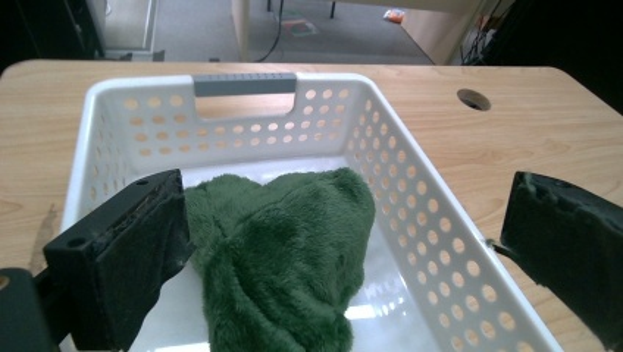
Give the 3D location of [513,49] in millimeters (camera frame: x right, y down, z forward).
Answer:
(832, -517, 1289)

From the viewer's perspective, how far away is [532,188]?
78 mm

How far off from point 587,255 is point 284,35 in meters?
1.894

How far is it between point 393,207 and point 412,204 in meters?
0.024

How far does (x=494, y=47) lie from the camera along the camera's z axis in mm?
1354

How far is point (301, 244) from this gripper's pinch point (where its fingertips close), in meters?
0.062

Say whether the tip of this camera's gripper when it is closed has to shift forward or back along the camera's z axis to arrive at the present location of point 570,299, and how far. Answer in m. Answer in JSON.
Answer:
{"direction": "back", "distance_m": 0.042}

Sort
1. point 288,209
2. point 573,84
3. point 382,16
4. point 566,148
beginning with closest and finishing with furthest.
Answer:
point 288,209 < point 566,148 < point 573,84 < point 382,16

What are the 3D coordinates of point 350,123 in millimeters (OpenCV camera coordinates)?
(37, -47, 291)

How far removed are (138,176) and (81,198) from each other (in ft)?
0.358

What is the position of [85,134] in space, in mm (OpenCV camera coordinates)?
(-127, -23, 179)

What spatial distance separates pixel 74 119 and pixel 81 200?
0.605ft

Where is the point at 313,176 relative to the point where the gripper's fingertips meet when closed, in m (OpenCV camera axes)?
(-0.008, -0.006, 0.090)

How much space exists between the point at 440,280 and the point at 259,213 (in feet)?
0.422

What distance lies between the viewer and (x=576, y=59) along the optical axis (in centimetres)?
109.5

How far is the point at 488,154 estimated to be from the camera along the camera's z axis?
0.363 metres

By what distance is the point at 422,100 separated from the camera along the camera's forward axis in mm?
415

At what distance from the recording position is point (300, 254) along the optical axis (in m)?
0.162

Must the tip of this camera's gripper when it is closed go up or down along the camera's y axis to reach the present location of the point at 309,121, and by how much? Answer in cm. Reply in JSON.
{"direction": "up", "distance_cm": 5.4}

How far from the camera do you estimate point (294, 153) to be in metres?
0.301

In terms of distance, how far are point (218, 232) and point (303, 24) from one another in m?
1.987

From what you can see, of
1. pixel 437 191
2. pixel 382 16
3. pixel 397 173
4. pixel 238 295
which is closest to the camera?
pixel 238 295

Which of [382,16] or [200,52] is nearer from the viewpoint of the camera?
[200,52]

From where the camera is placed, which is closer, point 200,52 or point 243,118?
point 243,118

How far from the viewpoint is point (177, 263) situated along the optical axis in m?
0.082

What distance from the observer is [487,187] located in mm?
326

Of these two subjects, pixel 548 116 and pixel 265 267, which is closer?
pixel 265 267
